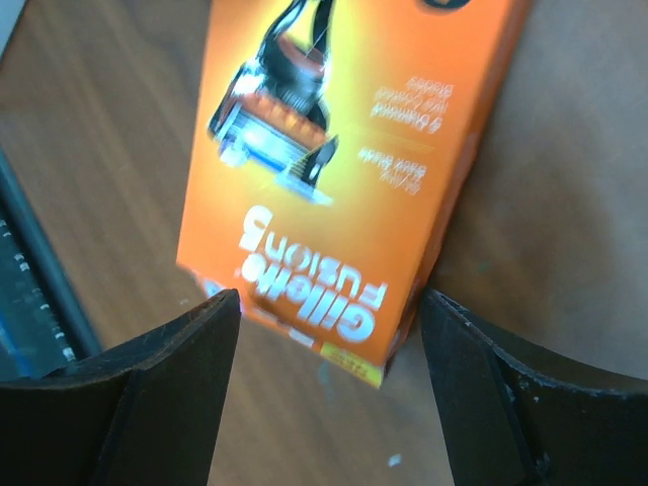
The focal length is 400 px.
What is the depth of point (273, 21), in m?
0.133
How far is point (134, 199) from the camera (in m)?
0.216
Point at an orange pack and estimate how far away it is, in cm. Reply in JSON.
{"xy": [342, 110], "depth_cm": 12.9}
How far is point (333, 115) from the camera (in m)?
0.131
